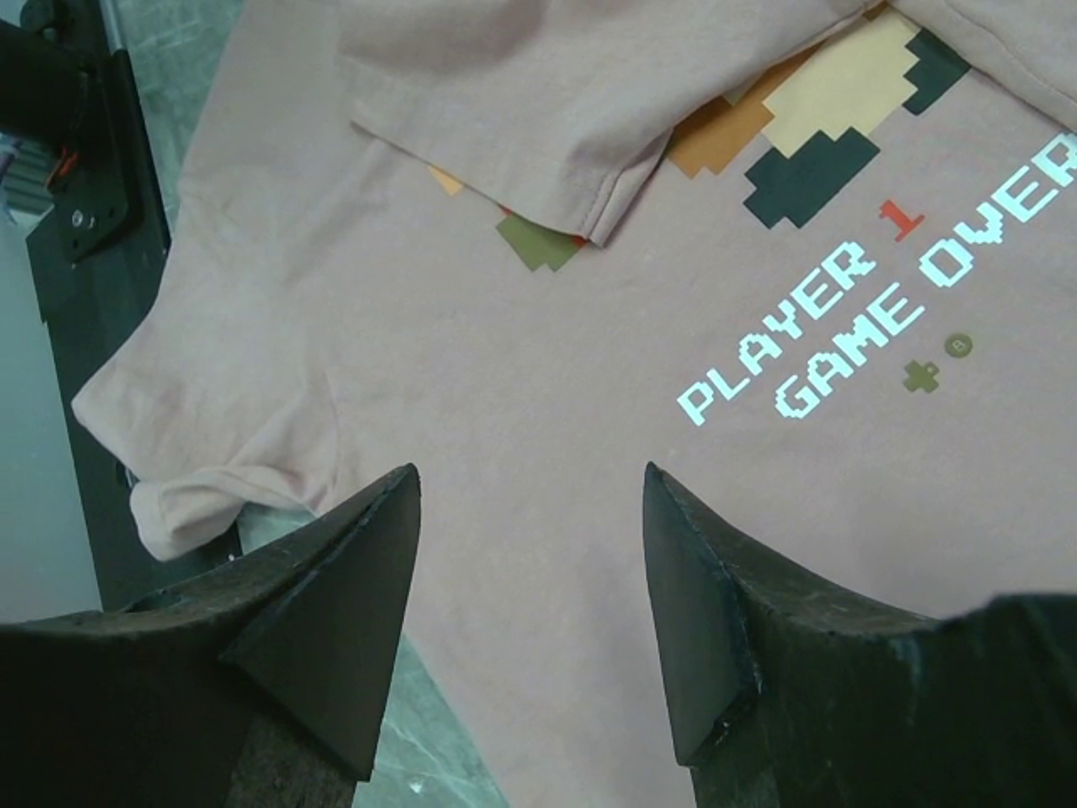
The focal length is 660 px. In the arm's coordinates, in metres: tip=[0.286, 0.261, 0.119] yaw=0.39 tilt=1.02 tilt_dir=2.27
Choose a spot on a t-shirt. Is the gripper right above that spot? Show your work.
T-shirt: at (529, 251)
Spot straight below the gripper: (667, 469)
Offset right in the image ≈ -0.058 m
Offset up in the image ≈ 0.089 m
Image right, in the arm's axes = (cos(yaw), sin(yaw)) = (cos(0.39), sin(0.39)) = (0.925, 0.380)
Image up, in the arm's axes = (-sin(yaw), cos(yaw)) = (-0.380, 0.925)
Move = offset right * image right + offset up * image up = -0.058 * (0.925, 0.380) + 0.089 * (-0.380, 0.925) = (-0.087, 0.060) m
Target = tip + move = (0.286, 0.261) + (-0.087, 0.060) = (0.199, 0.321) m
Length of the move = sqrt((-0.087)^2 + 0.060^2) = 0.106 m
Lined up (within 0.02 m)? 0.106 >= 0.02, so no
